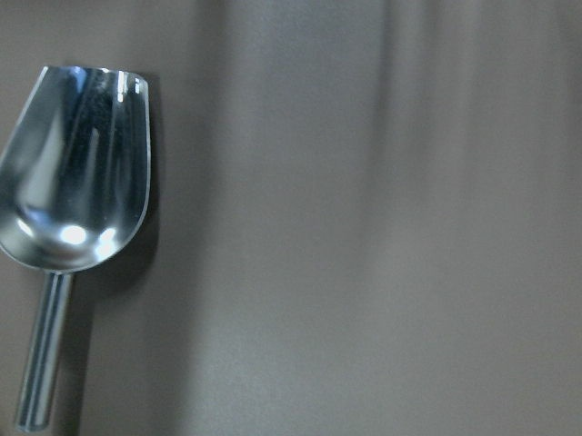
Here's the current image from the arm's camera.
From the camera, how far is the metal scoop at pixel 77,192? No need to be exact. Say it as you would aloud.
Answer: Eleven inches
Please give distance of the metal scoop at pixel 77,192 from point 341,275. No need to be exact. Say it as you would aloud.
Answer: Eight inches
Quick one: depth of point 409,392? No need to be exact. Say it as you would aloud.
Answer: Twelve inches
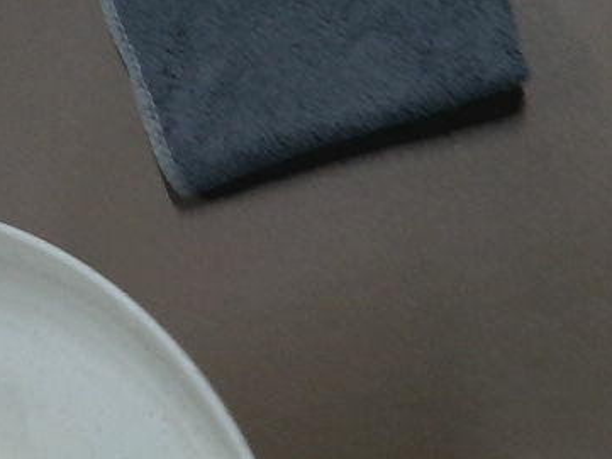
From the camera, how far is the plate at pixel 85,442? No need to be exact. Say it as you would aloud.
Answer: Seven inches
Please give distance of point 490,114 from the plate at pixel 85,442. No need to be exact. Say it as you would aloud.
Answer: Six inches
Quick one: depth of point 487,454? No need to be exact. Say it as you would aloud.
Answer: Ten inches
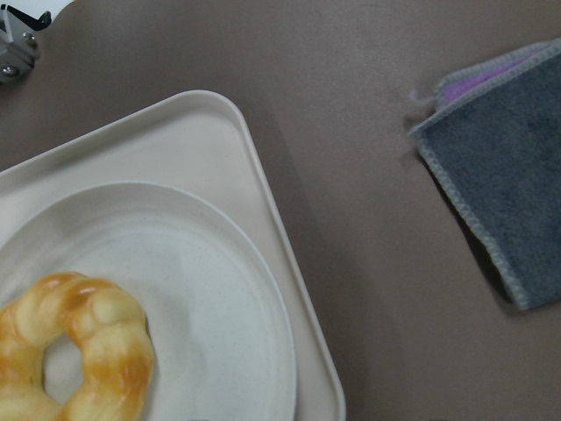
From the camera, how far is the plate at pixel 202,290? No need to be exact. Say it as you would aloud.
Answer: Nine inches
Please give distance of the donut at pixel 106,343 from the plate at pixel 202,290. No need to be exact. Say it as you would aloud.
Answer: Two inches
Quick one: depth of point 378,249? No need to be exact. Say it as you would aloud.
Answer: Nine inches
